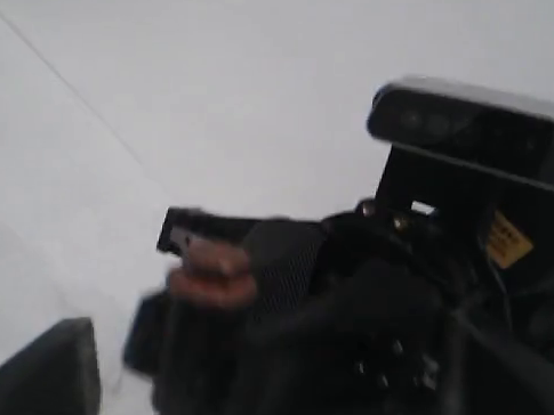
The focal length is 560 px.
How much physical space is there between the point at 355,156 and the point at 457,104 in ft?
1.437

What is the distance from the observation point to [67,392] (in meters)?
0.105

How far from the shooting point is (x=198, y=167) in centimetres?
66.4

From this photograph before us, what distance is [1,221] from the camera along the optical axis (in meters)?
0.459

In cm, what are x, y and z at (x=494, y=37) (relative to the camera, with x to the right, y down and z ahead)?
(21.1, -16.6, 55.5)

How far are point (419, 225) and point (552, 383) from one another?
0.118m

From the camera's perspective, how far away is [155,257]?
59.4 cm

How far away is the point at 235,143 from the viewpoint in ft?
2.116

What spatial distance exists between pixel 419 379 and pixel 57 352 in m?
0.107

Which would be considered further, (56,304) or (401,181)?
(56,304)

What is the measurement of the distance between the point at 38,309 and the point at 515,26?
1.630 ft

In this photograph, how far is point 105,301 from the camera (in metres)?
0.495

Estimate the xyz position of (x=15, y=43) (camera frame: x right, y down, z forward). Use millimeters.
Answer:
(-298, -187, 638)

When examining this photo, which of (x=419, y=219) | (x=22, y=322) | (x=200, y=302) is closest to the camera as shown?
(x=200, y=302)

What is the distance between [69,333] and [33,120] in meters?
0.528

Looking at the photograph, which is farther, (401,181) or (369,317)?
(401,181)

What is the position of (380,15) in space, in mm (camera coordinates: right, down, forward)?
(104, -193, 567)

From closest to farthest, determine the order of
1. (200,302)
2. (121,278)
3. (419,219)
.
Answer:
1. (200,302)
2. (419,219)
3. (121,278)

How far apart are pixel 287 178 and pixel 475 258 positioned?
0.451 m

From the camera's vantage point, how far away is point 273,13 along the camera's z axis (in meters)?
0.586

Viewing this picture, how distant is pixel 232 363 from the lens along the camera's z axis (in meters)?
0.144

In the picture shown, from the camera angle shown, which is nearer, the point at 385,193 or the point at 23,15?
the point at 385,193

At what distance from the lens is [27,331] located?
1.360ft
